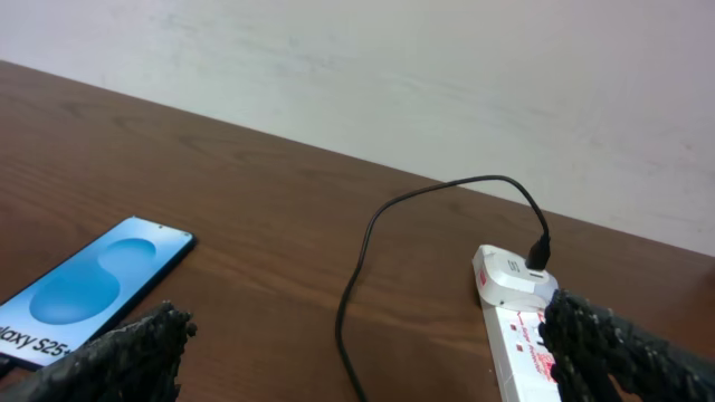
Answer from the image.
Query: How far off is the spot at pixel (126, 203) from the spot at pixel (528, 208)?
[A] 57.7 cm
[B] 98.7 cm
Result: A
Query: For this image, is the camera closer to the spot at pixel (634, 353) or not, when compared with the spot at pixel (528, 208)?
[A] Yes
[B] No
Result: A
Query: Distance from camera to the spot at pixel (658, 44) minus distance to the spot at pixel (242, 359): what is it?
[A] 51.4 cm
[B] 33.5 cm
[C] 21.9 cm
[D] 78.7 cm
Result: C
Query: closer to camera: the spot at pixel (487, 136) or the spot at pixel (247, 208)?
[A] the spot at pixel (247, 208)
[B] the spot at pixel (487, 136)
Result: A
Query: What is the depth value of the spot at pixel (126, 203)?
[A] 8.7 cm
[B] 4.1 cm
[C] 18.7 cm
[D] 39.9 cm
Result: D
